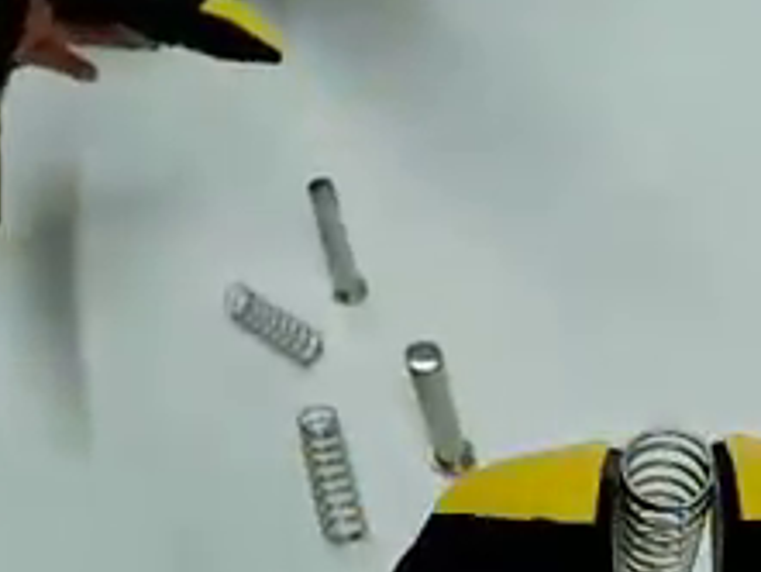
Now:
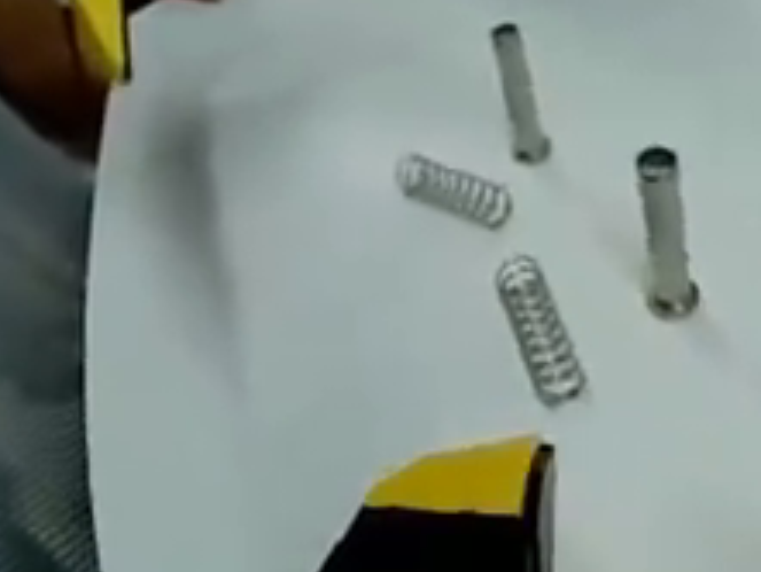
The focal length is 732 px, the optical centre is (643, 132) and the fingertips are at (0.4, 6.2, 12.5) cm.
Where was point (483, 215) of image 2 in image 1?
[297, 352]
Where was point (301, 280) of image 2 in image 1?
[140, 391]
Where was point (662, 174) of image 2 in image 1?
[430, 367]
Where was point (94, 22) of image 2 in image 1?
out of view
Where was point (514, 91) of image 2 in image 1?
[332, 239]
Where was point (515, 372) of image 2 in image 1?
[308, 510]
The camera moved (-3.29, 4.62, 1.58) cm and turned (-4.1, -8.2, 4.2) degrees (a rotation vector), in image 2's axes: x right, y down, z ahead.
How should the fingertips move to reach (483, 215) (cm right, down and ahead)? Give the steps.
Same point in image 1: (297, 352)
Lens distortion: too large to triangulate
Estimated depth ~ 26.6 cm
Right of the camera = (x - centre x) * depth / focal length = (483 - 643) * 26.6 / 732 = -5.8 cm
Down from the camera = (y - centre y) * depth / focal length = (215 - 132) * 26.6 / 732 = 3.0 cm
Offset = (right, down, depth) - fingertips = (-5.8, 3.0, 26.6) - (0.4, 6.2, 12.5) = (-6.2, -3.2, 14.1) cm
Between the fingers? no
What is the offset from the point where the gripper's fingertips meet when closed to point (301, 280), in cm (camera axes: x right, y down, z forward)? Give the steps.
Same point in image 1: (140, 391)
Lens distortion: too large to triangulate
Estimated depth ~ 25.1 cm
Right of the camera ~ -12.9 cm
Down from the camera ~ 5.6 cm
Offset = (right, down, depth) - fingertips = (-12.9, 5.6, 25.1) - (0.4, 6.2, 12.5) = (-13.3, -0.6, 12.6) cm
Between the fingers? no
